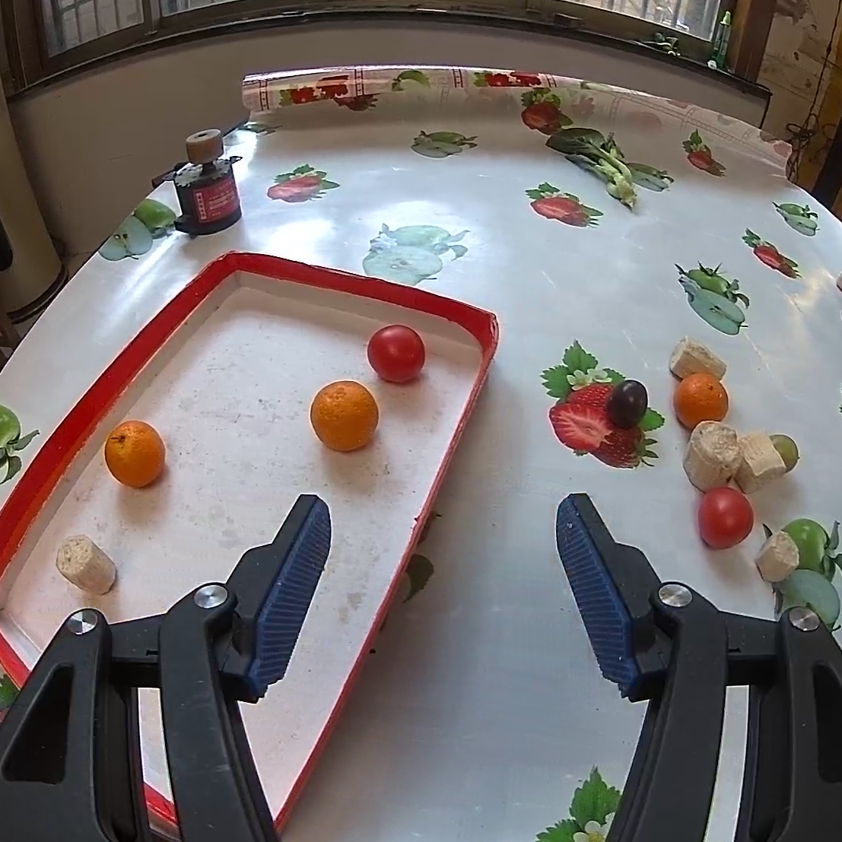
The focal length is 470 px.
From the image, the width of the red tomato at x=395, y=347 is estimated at 1.3 inches.
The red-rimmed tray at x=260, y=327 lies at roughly 11.7 inches from the camera.
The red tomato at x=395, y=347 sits 10.1 inches from the camera.
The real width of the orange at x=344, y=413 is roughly 1.3 inches.
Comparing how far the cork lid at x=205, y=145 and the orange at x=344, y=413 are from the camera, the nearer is the orange.
